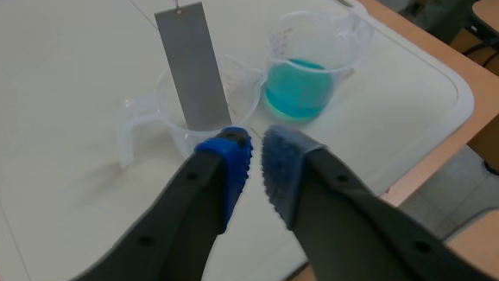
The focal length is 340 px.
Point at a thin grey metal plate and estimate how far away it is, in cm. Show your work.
Pixel: (183, 26)
Opposite edges: (178, 8), (209, 130)
Apparent span = √((209 - 178)² + (130 - 8)²) = 126 px
Actual span ≈ 11.8 cm
Depth = focal length · actual span / apparent span = 340 · 11.8 / 126 = 31.8 cm
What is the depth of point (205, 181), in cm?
11.4
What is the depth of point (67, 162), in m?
0.35
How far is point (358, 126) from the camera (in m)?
0.38
